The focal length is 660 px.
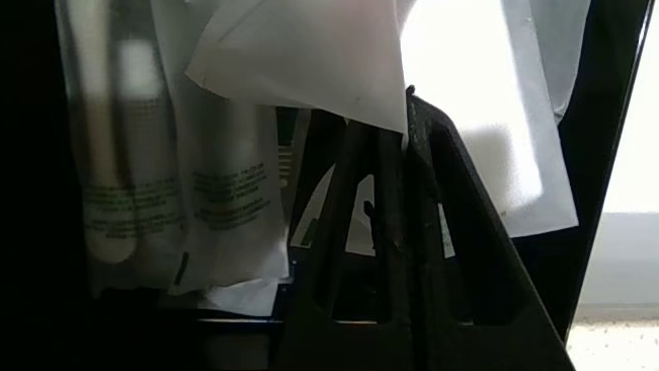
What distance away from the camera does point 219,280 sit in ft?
0.671

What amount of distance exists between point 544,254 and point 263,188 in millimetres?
96

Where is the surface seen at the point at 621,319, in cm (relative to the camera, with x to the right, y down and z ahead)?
(12.4, 5.7, 27.8)

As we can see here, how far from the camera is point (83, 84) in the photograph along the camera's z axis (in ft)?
0.611

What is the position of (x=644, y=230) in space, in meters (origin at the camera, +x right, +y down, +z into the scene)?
(0.164, 0.023, 0.339)

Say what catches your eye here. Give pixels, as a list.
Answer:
- sachet (383, 33)

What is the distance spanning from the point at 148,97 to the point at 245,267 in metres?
0.059

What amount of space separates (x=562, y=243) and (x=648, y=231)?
6.17 inches

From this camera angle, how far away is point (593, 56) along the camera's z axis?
20.1 centimetres

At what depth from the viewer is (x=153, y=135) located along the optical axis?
7.62 inches

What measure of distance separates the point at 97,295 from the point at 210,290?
0.118 ft

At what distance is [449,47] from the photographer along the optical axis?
140 millimetres

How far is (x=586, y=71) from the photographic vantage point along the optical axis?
204 millimetres

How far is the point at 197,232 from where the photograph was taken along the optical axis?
19.8 cm

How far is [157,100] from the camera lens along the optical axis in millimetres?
191
